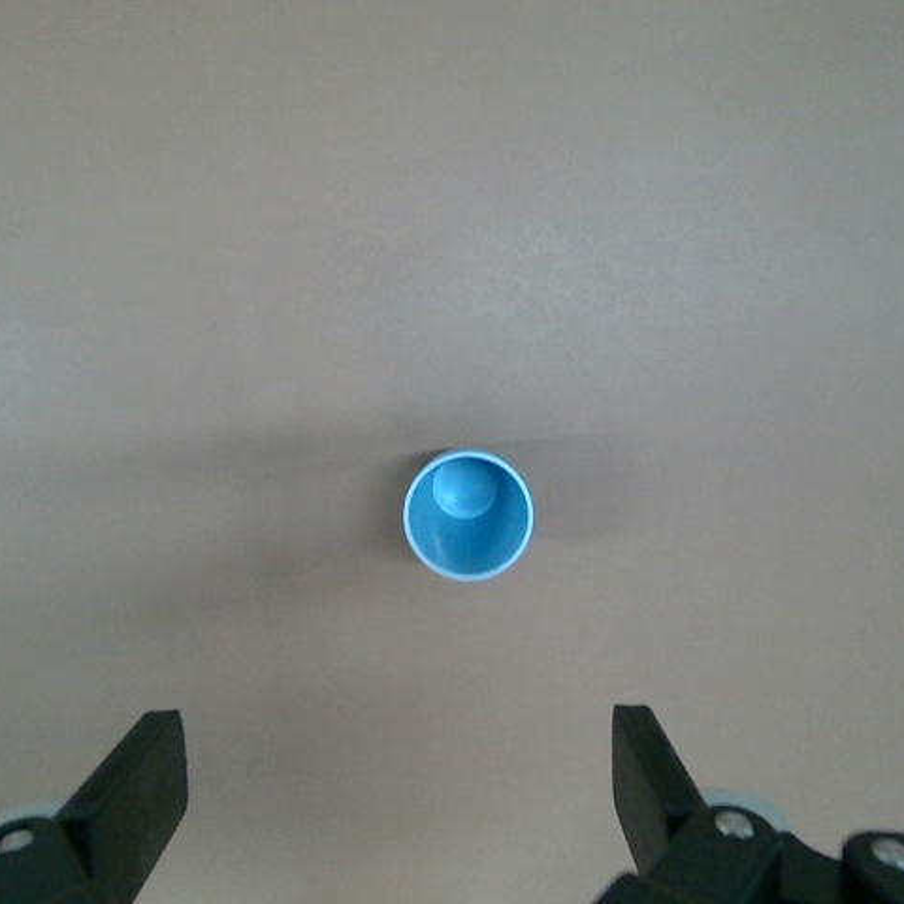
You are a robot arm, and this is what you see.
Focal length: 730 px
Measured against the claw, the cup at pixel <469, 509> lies right.
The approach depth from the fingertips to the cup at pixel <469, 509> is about 15 inches.
